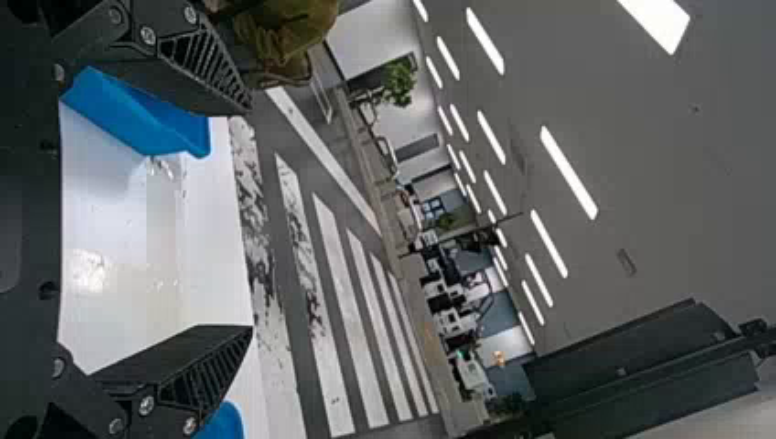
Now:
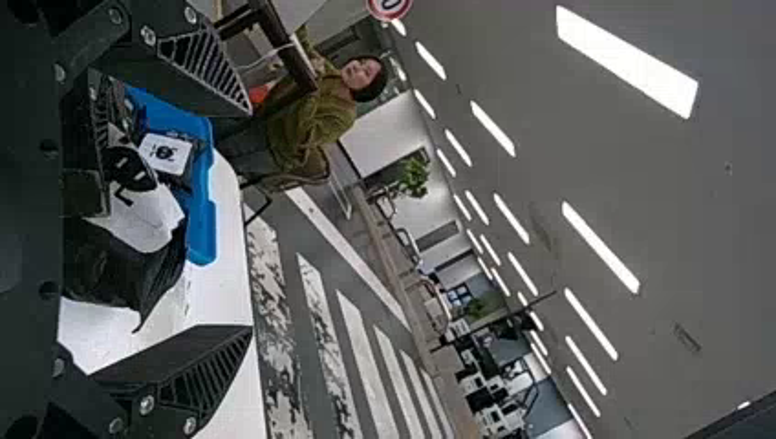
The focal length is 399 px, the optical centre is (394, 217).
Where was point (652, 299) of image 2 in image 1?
[606, 225]
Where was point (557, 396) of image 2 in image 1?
[509, 305]
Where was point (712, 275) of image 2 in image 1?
[661, 209]
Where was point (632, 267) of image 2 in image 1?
[594, 196]
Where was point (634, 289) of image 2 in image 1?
[591, 216]
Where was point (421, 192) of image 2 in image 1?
[405, 102]
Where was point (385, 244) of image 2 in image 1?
[364, 151]
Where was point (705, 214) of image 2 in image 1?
[667, 152]
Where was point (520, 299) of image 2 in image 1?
[489, 216]
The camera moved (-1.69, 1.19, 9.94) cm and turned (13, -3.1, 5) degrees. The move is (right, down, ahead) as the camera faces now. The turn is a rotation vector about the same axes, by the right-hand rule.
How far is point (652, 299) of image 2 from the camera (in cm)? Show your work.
Same point in image 1: (606, 225)
Lens distortion: small
Corrected for the turn = (606, 225) rotated by (-13, 3.1, -5) degrees = (645, 298)
Shift in x = 645 - 652 = -7 px, too small to triangulate
Depth ~ 390.2 cm
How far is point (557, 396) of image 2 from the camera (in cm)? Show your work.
Same point in image 1: (509, 305)
Lens distortion: small
Corrected for the turn = (509, 305) rotated by (-13, 3.1, -5) degrees = (555, 397)
Shift in x = 555 - 557 = -2 px, too small to triangulate
Depth ~ 851.9 cm
